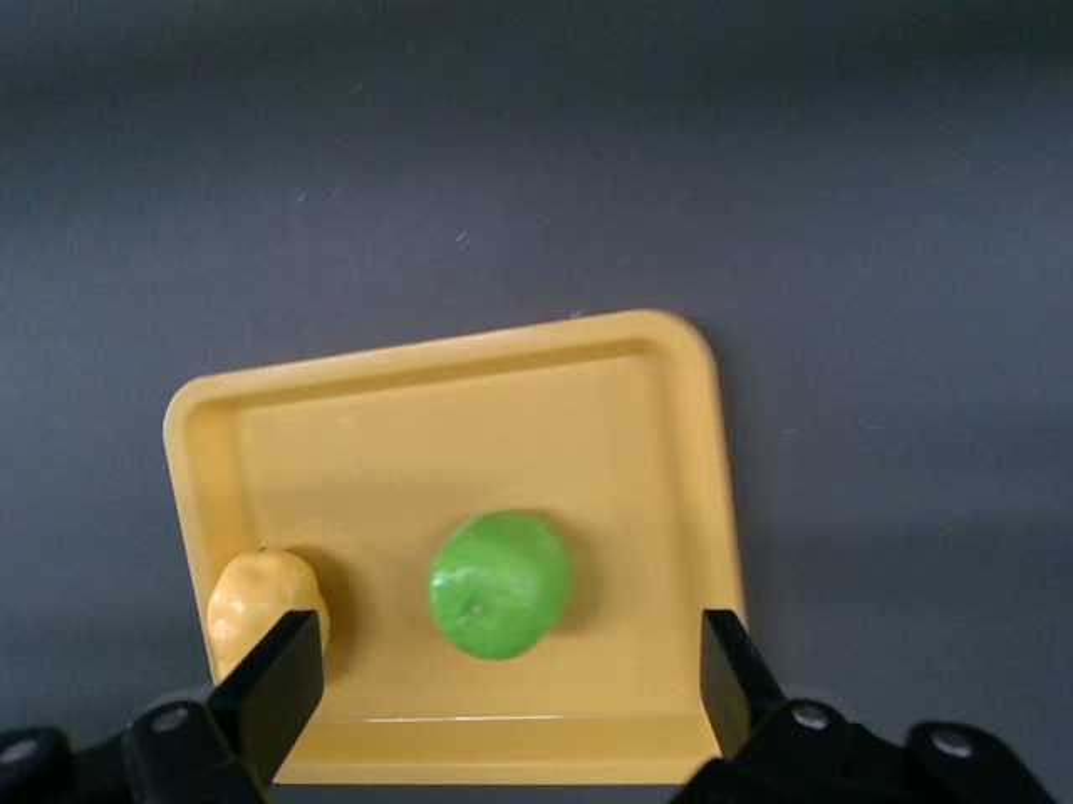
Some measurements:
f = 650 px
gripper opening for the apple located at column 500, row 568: 81 mm.
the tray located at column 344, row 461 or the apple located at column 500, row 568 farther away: The tray.
